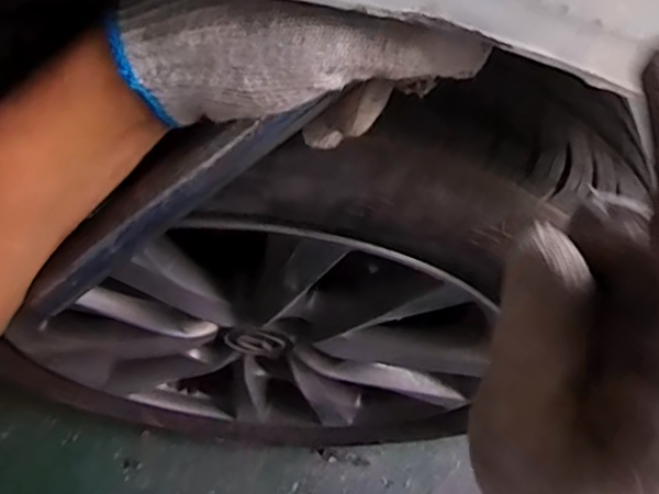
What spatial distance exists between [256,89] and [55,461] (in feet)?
2.581

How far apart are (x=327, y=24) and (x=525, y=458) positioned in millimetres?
150

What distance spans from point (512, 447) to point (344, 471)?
2.145 feet

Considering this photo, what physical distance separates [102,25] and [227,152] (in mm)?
68

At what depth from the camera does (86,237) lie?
28.9 centimetres

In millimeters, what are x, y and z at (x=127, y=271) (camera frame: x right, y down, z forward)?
(-131, 16, 401)

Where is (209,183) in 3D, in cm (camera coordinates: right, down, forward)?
(-5.2, -2.7, 26.7)

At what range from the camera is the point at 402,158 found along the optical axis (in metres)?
0.296

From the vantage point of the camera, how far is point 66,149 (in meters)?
0.241

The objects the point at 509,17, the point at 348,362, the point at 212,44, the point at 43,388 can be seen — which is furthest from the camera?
the point at 43,388

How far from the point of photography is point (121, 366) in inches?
25.08

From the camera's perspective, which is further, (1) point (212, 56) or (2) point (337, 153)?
(2) point (337, 153)

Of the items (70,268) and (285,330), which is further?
(285,330)

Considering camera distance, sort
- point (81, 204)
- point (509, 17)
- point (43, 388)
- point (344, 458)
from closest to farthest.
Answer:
point (509, 17), point (81, 204), point (43, 388), point (344, 458)

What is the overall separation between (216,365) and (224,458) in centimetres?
27.7

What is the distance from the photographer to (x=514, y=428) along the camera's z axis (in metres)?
0.190

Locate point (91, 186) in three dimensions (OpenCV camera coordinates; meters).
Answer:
(-0.101, -0.026, 0.263)

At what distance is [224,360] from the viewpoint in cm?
58.7

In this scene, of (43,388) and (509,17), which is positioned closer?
(509,17)

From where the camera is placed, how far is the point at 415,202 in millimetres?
311

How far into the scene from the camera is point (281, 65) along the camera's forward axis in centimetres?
20.5

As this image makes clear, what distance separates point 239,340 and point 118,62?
362mm

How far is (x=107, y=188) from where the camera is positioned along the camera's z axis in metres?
0.273
